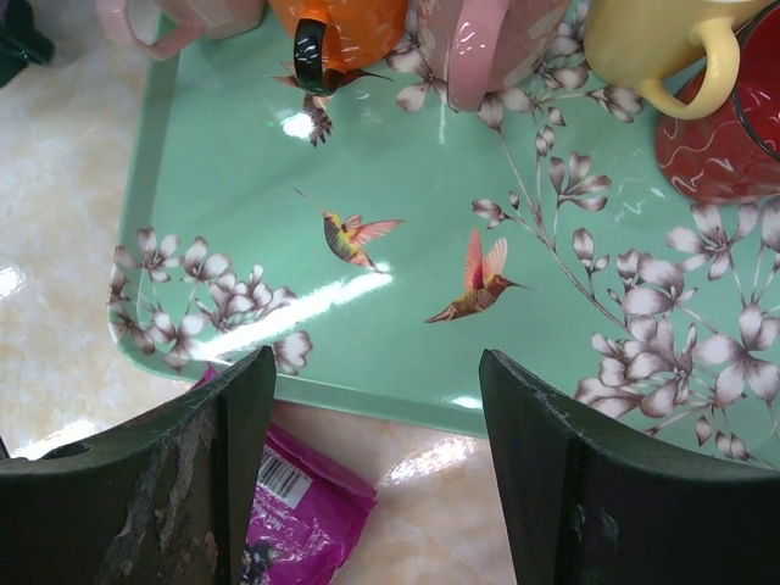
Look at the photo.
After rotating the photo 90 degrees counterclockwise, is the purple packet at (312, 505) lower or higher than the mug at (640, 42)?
lower
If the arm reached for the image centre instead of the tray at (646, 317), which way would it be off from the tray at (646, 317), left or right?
left
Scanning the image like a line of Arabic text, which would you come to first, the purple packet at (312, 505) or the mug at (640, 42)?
the mug
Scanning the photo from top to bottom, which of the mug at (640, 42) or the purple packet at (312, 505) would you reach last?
the purple packet
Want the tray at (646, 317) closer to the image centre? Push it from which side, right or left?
right
